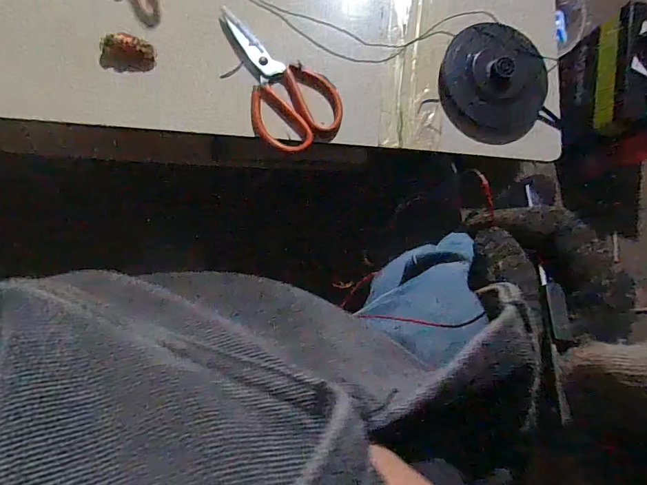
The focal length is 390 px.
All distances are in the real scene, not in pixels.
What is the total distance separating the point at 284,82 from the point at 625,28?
0.758m

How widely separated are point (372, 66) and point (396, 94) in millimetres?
47

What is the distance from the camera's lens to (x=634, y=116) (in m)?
0.765

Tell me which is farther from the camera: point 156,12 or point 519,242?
point 156,12

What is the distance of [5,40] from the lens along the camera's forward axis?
1.470ft

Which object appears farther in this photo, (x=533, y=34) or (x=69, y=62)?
(x=533, y=34)

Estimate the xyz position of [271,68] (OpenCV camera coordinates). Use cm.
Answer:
(-6.2, -21.0, 47.1)

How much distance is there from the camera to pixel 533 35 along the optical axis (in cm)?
53.0

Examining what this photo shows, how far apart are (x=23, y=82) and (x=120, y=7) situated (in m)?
0.144

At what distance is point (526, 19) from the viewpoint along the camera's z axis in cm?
53.5

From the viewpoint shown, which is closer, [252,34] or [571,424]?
[571,424]

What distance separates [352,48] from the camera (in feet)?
1.610

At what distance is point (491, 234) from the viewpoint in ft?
0.714

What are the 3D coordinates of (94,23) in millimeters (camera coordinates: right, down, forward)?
(-269, -258, 459)

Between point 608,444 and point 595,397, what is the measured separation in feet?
0.043

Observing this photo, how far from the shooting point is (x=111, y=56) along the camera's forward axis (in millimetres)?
450

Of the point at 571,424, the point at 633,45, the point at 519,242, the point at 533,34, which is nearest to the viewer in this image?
the point at 571,424

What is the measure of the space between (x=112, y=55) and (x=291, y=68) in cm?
20.6

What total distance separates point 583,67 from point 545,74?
489mm

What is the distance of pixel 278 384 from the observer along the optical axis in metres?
0.103

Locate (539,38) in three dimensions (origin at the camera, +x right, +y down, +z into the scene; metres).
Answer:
(0.291, -0.275, 0.526)

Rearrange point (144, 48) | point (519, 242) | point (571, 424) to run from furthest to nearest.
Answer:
1. point (144, 48)
2. point (519, 242)
3. point (571, 424)

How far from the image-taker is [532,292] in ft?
0.674
